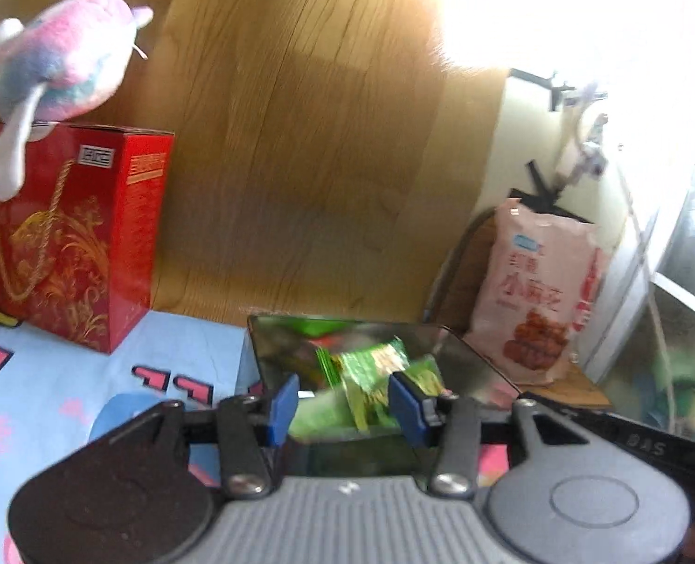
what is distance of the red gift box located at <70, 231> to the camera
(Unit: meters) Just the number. 0.212
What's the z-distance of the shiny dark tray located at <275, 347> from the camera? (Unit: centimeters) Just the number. 22.0
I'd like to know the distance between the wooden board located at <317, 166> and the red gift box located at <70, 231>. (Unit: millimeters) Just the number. 252
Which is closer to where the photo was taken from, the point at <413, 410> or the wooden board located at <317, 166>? point at <413, 410>
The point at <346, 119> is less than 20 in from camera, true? Yes.
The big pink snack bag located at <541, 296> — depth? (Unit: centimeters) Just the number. 40.3
